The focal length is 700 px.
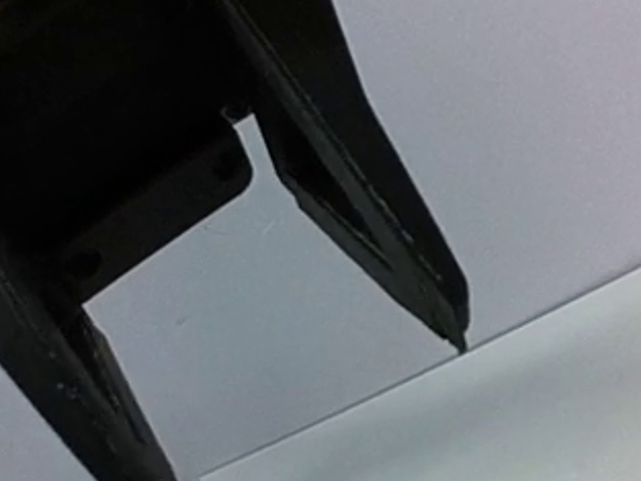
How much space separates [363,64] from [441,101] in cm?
7.0

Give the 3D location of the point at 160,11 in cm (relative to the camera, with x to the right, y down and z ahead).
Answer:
(-3.0, -4.3, 12.6)

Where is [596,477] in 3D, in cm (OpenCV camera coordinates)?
(20.3, 17.1, 46.8)

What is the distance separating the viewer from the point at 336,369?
0.647 meters

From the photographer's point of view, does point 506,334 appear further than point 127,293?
Yes

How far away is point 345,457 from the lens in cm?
60.9

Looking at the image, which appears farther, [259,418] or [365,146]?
[259,418]

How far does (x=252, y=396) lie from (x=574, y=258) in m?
0.329

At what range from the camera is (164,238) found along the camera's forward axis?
16.0 centimetres

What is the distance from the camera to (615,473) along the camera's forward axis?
46.3 cm

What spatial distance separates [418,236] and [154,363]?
555 mm

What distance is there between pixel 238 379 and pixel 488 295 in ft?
0.799

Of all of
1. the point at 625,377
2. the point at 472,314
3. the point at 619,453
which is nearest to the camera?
the point at 619,453

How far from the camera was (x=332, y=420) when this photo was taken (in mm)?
661

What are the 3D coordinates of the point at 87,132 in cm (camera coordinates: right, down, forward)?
(-4.6, -2.2, 13.4)

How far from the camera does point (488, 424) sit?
1.850 feet

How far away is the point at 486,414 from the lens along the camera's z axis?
0.575m

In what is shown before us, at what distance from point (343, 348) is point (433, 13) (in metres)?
0.306

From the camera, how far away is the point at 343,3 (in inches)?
20.25

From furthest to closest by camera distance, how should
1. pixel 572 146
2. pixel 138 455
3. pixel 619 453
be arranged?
pixel 572 146 > pixel 619 453 > pixel 138 455

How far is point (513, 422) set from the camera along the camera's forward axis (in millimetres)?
553
